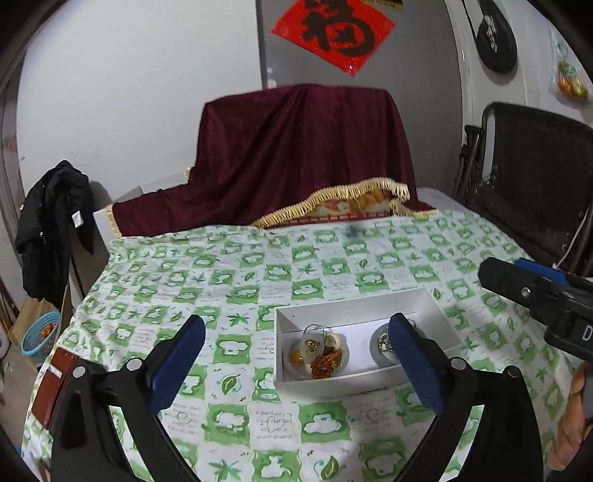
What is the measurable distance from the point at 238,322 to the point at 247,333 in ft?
0.070

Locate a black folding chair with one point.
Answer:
(537, 178)

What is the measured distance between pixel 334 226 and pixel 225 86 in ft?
1.898

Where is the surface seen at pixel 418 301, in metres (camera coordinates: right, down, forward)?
(0.152, 0.062, 0.254)

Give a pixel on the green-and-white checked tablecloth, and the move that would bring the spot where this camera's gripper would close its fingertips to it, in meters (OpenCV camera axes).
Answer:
(208,282), offset (-0.148, 0.015, 0.225)

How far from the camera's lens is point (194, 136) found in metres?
0.644

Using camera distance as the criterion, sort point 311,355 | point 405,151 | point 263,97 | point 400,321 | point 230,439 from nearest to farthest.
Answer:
point 400,321 → point 230,439 → point 311,355 → point 263,97 → point 405,151

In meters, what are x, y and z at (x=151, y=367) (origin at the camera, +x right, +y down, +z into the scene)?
(-0.053, 0.042, 0.062)

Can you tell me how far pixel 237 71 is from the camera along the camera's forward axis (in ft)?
1.784

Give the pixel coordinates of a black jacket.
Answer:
(52,223)

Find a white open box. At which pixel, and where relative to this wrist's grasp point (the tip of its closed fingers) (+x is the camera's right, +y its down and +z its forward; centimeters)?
(356, 302), offset (6.7, 2.2, 11.6)

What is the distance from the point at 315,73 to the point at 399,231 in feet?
1.916

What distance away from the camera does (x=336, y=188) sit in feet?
1.514

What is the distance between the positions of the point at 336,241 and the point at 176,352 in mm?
376

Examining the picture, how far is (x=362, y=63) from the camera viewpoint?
21.65 inches

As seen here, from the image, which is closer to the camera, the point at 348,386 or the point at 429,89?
the point at 348,386

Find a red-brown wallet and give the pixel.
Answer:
(52, 386)

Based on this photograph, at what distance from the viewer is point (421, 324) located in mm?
246

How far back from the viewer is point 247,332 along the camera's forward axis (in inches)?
10.48

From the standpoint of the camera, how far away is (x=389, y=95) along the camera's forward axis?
1.205 feet

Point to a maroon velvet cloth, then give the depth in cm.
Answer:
(300, 156), 42.9 cm

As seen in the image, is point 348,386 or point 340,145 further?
point 340,145

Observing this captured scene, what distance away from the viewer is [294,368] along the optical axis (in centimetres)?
21.7
